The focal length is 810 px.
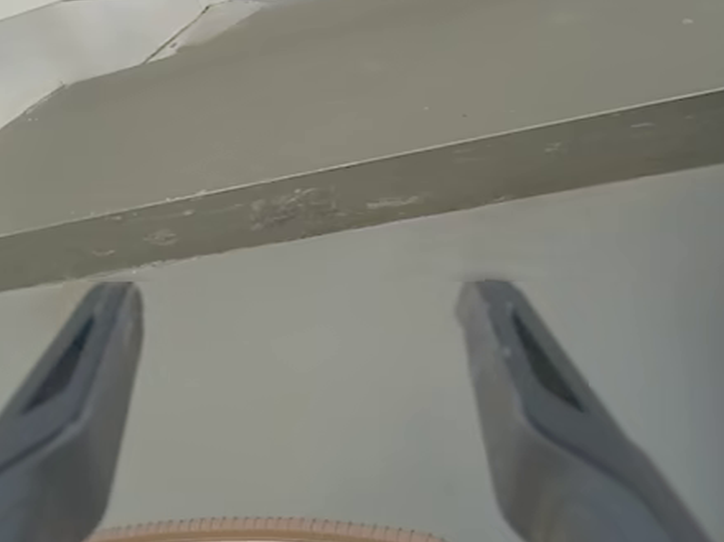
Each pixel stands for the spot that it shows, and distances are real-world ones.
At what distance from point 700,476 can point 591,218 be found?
0.211 meters

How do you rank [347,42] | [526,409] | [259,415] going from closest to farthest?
[526,409]
[259,415]
[347,42]

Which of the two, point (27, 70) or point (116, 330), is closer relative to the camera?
point (116, 330)

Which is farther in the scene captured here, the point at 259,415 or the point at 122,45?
the point at 122,45

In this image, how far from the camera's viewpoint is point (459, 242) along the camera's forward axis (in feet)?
2.123

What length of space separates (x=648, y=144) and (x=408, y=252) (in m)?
0.194

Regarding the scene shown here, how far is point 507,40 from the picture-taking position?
68.0cm

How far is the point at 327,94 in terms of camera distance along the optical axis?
714 mm

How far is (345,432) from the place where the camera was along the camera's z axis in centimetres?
57.1

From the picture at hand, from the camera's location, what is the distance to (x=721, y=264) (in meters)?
0.566

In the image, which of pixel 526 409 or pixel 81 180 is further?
pixel 81 180

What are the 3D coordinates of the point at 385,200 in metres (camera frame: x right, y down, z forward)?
(0.020, -0.057, 0.665)

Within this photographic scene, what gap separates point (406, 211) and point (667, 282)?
20.6 cm

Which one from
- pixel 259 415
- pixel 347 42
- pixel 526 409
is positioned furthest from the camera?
pixel 347 42

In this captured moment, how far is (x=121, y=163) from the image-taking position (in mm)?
745

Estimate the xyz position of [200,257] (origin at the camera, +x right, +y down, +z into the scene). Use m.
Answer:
(-0.146, -0.011, 0.730)

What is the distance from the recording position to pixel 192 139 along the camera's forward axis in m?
0.736

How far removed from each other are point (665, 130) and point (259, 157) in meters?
0.315

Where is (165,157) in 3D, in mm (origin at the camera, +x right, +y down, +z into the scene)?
(-179, -104, 729)

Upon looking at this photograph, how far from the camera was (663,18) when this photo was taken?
637 mm

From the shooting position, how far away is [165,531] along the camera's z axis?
0.405m

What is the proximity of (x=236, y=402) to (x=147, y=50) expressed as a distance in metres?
0.513

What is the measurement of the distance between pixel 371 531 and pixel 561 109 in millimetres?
363
